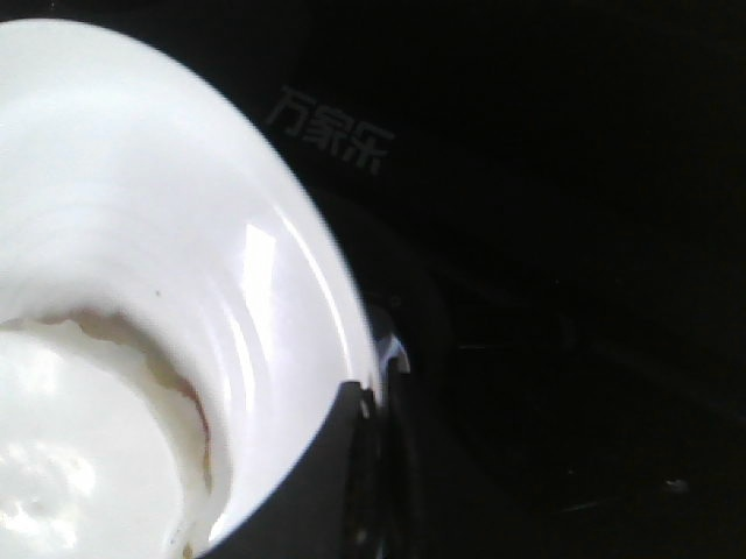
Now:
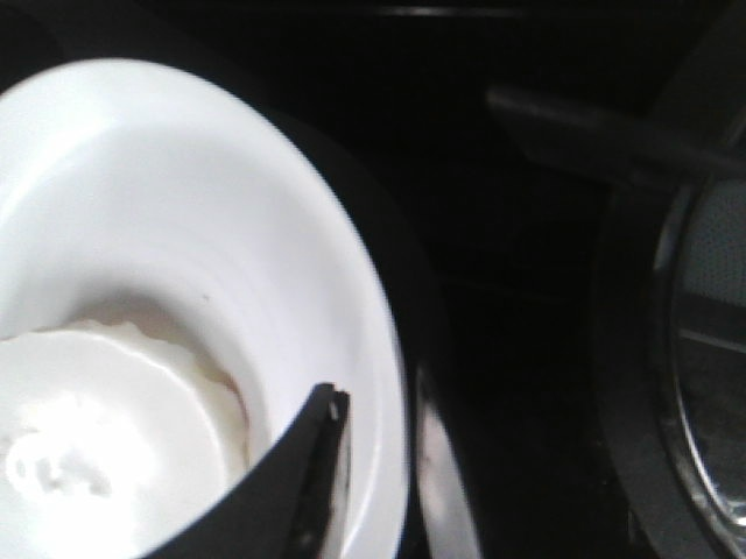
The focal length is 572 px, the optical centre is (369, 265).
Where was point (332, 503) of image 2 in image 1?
on the gripper
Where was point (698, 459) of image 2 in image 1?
out of view
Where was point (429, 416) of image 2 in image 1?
on the gripper
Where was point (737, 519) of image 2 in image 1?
out of view
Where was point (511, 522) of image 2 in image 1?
on the gripper
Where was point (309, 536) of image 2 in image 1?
on the gripper
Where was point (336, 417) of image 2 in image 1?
on the gripper
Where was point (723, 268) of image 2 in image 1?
out of view
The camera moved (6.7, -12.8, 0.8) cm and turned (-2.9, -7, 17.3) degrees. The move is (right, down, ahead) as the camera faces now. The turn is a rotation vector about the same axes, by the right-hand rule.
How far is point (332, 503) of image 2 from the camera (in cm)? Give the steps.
Same point in image 1: it moves with the camera, so can't triangulate
Depth ≈ 8.7 cm
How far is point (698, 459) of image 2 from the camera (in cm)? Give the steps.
Same point in image 1: out of view, so can't triangulate
Depth ≈ 12.0 cm
